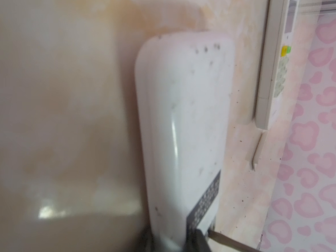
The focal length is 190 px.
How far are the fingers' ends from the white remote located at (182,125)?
The white remote located at (182,125) is 6.1 centimetres away.
